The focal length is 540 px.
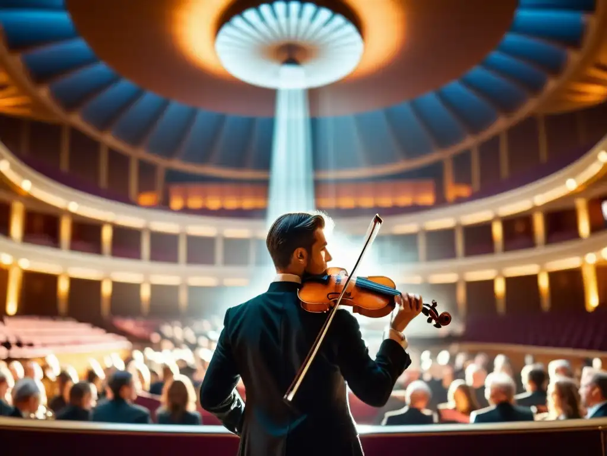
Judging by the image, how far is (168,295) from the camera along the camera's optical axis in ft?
82.3

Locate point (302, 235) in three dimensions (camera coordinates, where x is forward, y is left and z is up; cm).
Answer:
(177, 0, -2)

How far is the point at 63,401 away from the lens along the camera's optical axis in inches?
233

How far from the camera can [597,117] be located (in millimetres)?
19625

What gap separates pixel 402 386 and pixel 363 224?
580 inches

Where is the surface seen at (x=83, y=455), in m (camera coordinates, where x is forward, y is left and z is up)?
(2.63, 1.07, -1.11)

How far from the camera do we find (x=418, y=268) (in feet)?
72.9

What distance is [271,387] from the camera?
5.60 feet

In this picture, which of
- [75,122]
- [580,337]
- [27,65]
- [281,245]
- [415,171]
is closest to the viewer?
[281,245]

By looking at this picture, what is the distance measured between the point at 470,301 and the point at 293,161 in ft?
36.7

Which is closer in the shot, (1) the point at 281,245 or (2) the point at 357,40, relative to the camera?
(1) the point at 281,245

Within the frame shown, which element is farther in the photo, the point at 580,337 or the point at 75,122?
the point at 75,122

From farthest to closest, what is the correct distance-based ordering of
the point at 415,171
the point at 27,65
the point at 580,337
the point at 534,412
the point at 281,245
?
the point at 415,171
the point at 27,65
the point at 580,337
the point at 534,412
the point at 281,245

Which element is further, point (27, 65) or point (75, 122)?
point (75, 122)

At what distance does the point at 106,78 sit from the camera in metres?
19.9

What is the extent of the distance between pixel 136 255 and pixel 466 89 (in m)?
15.1

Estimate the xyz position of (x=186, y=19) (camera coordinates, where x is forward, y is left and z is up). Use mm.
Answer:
(12641, 2741, 4879)

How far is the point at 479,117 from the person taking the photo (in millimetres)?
22562

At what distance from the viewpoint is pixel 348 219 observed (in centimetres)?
2362

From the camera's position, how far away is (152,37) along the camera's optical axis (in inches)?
519

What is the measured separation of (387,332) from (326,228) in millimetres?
403

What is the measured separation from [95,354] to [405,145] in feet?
55.2

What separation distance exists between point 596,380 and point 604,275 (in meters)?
15.4
